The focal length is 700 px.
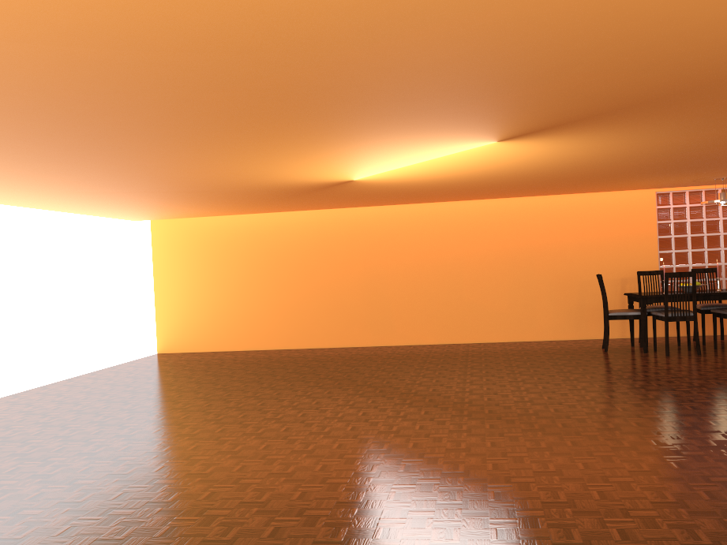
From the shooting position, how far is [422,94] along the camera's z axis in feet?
9.89

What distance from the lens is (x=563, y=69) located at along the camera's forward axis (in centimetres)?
273

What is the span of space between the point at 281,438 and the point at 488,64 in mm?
2514

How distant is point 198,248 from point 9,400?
3.50 meters

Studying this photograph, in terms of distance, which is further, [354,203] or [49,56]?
[354,203]

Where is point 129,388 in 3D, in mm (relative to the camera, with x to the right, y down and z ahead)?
(-2120, 1050, 6359)

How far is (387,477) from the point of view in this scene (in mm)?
3248

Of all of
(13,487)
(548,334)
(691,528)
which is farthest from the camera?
(548,334)

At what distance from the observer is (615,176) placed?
6.40 m

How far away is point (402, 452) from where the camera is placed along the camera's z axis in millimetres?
3677

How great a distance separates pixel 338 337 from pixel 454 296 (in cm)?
155

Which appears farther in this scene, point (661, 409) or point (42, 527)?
point (661, 409)

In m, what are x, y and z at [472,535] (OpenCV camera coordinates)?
(0.39, 0.94, 2.50)

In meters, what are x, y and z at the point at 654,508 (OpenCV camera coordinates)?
(1.12, 0.91, 2.67)

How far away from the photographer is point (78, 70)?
2457mm

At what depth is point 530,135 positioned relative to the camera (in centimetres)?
411

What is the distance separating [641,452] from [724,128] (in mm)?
2079

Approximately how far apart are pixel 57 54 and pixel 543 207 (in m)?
6.90

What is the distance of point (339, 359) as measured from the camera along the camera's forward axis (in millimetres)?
7675

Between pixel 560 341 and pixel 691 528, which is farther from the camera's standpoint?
pixel 560 341

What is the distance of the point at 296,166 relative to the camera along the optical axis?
16.0 ft

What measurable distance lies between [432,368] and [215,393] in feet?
6.68

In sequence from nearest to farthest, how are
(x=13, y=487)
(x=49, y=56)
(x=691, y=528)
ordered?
(x=49, y=56)
(x=691, y=528)
(x=13, y=487)
